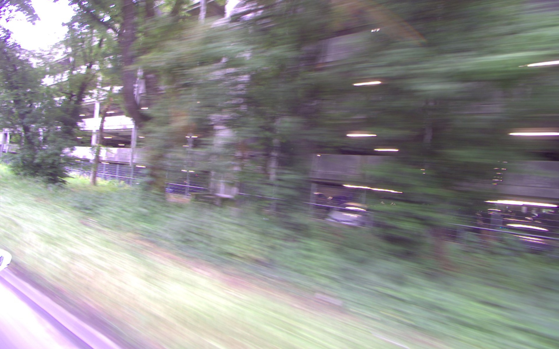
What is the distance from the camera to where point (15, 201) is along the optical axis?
21.0ft

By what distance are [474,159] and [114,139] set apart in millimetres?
40201

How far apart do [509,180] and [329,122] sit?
391 cm

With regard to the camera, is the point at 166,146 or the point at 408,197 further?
the point at 166,146

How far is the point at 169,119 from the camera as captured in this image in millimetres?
5545

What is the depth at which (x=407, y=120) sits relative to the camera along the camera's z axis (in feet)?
14.4

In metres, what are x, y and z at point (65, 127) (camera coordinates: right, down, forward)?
(-10.76, -2.62, 14.34)

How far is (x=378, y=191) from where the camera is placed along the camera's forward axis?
16.1 ft

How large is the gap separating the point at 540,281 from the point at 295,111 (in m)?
6.79

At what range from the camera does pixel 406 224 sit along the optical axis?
4.15 meters

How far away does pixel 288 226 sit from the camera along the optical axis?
212 inches

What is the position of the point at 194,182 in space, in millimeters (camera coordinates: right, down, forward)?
(-2083, 5, 6980)

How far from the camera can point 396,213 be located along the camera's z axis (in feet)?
14.0

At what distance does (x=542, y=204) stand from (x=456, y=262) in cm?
765

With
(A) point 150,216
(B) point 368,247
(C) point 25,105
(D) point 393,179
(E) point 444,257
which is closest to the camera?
(D) point 393,179

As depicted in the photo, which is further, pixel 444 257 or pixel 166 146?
pixel 444 257

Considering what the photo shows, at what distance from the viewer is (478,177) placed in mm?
4173

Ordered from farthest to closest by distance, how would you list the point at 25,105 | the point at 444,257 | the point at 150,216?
the point at 25,105
the point at 444,257
the point at 150,216

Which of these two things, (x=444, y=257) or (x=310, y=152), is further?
(x=444, y=257)

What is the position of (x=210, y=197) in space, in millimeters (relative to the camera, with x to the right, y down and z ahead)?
(-1895, 401, 7755)

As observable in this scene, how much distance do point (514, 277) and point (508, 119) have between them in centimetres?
395

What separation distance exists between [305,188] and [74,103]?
15.3m

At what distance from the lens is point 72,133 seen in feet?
50.7
